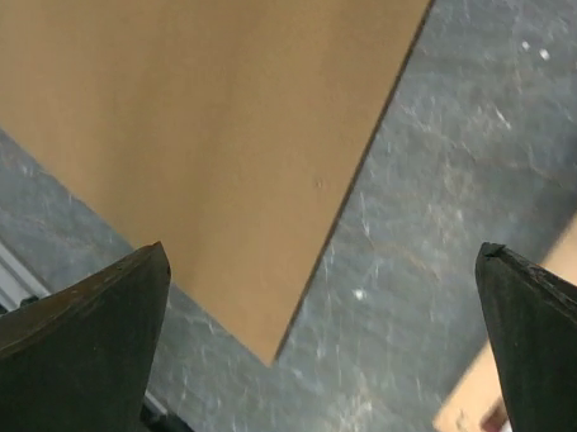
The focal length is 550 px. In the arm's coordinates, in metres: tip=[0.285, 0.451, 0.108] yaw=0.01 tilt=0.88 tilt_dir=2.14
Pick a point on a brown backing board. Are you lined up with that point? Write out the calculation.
Brown backing board: at (208, 15)
Spot straight below the gripper: (445, 201)
Offset right in the picture ≈ -0.127 m
Offset up in the picture ≈ 0.084 m
Picture right, in the arm's axes = (cos(yaw), sin(yaw)) = (cos(0.01), sin(0.01)) = (1.000, 0.010)
Picture up, in the arm's axes = (-sin(yaw), cos(yaw)) = (-0.010, 1.000)
Move = offset right · picture right + offset up · picture up = -0.127 · (1.000, 0.010) + 0.084 · (-0.010, 1.000) = (-0.128, 0.083) m
New position = tip + move = (0.285, 0.451) + (-0.128, 0.083) = (0.157, 0.534) m
Distance to move = √((-0.128)² + 0.083²) = 0.153 m
Lined up (within 0.02 m)? 0.153 ≥ 0.02, so no
